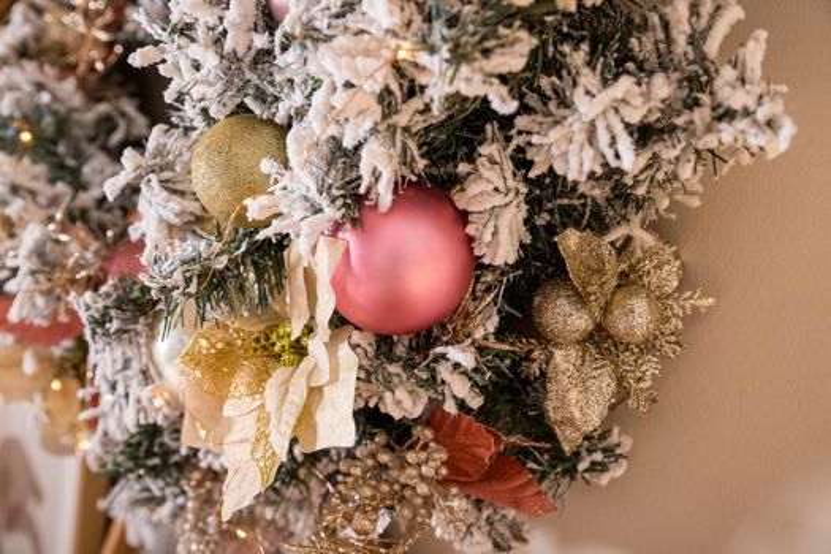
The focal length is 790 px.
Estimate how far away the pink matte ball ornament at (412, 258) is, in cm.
55.1
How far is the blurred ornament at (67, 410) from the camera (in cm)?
98.7
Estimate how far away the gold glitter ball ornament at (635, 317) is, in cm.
61.0
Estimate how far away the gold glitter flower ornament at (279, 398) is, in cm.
63.6
